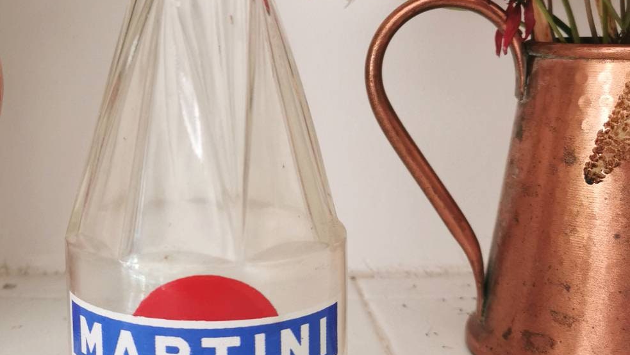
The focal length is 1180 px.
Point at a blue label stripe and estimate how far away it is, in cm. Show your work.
Position in the image: (201, 350)
Edge pixels: (72, 348), (337, 350)
Apparent span = sqrt((337 - 72)**2 + (350 - 348)**2) = 265 px
Actual span ~ 8.3 cm
Depth = focal length * actual span / apparent span = 1180 * 8.3 / 265 = 37.0 cm
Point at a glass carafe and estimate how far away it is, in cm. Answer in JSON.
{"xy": [207, 206], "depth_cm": 39.4}
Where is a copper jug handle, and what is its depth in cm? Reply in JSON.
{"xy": [404, 137], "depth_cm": 51.0}
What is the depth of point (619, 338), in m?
0.455
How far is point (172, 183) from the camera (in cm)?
39.6
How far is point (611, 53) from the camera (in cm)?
45.5
